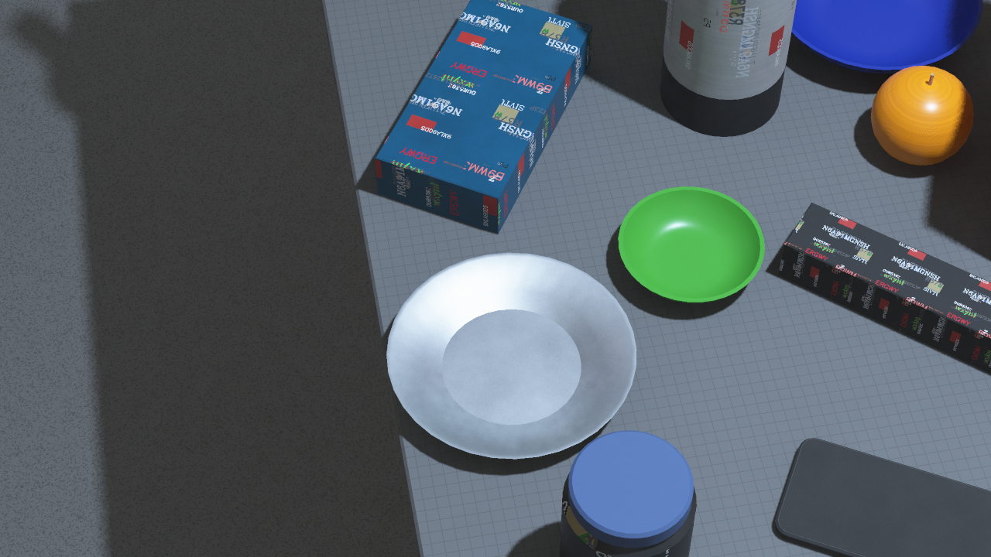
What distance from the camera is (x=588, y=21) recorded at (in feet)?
4.88

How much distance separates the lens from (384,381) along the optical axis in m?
2.15

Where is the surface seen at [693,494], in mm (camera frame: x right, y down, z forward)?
(114, 125, 1137)

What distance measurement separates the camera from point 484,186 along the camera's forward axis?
1.34 metres

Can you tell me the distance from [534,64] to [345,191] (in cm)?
92.5

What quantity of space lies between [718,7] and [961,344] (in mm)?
275

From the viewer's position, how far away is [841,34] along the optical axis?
147.2 cm

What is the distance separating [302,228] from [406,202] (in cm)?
90.9

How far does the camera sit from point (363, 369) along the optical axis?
7.078ft

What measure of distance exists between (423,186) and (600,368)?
18.4 cm

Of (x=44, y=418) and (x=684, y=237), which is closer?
(x=684, y=237)

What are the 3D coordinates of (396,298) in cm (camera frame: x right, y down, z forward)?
(-6.7, 1.3, 133.3)

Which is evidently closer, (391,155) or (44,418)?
(391,155)

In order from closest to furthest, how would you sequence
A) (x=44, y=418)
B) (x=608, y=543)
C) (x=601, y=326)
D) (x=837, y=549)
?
(x=608, y=543) < (x=837, y=549) < (x=601, y=326) < (x=44, y=418)

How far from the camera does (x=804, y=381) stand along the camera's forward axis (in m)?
1.29

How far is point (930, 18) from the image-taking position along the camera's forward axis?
148.0cm

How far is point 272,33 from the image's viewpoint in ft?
8.07
